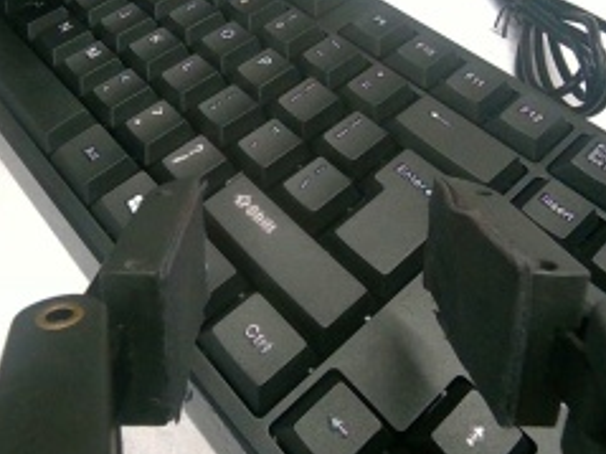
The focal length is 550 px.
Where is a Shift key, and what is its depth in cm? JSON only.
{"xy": [259, 237], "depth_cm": 13.5}
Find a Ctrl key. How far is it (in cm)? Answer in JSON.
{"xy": [254, 348], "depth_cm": 11.9}
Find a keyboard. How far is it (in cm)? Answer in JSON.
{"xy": [211, 64], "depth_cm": 17.7}
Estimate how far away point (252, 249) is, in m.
0.13
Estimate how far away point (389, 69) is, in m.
0.17
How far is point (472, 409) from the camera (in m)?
0.11
